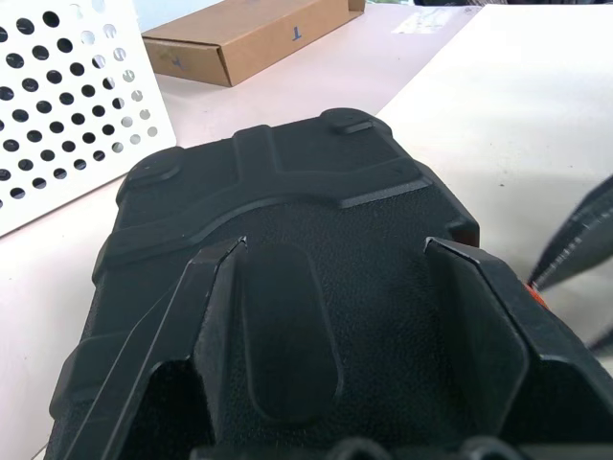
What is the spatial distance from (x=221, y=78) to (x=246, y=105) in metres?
0.068

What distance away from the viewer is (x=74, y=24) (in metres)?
0.229

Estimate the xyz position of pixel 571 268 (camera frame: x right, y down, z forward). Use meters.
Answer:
(0.090, 0.013, 0.125)

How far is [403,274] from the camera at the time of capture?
105mm

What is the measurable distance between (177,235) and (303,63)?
1.103ft

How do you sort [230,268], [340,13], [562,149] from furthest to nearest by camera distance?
[340,13] > [562,149] > [230,268]

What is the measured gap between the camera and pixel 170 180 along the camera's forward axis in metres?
0.171

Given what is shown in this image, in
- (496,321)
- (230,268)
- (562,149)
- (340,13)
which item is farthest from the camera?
(340,13)

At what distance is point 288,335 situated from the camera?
0.312 feet

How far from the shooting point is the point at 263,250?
0.121 meters

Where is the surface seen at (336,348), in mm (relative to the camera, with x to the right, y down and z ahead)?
(8, 29, 92)

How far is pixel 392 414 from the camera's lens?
0.262ft

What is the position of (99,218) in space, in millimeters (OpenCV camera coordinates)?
(-139, -9, 252)

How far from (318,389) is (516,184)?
18.6cm

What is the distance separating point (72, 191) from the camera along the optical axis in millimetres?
267

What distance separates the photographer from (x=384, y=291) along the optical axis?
0.334 feet

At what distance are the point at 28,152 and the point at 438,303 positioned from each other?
26.8cm

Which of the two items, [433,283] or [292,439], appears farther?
[433,283]

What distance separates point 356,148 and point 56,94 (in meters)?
0.203

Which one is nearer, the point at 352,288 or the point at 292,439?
the point at 292,439

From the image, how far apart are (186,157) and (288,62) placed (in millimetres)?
286

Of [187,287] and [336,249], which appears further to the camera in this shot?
[336,249]

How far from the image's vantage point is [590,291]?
14.5 cm
